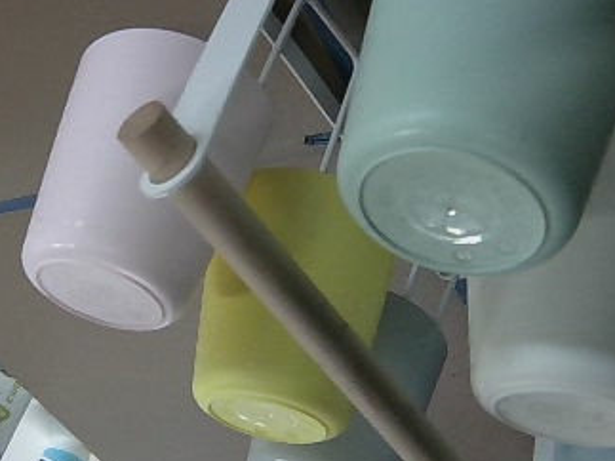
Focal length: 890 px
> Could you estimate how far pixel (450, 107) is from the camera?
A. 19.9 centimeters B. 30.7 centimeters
A
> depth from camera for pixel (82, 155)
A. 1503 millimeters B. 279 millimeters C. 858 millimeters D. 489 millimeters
B
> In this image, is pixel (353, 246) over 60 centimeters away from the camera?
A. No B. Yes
A
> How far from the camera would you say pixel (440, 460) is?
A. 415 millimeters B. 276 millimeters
B
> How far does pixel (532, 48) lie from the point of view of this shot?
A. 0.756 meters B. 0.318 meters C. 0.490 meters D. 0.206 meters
D
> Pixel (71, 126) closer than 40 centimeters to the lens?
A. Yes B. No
A
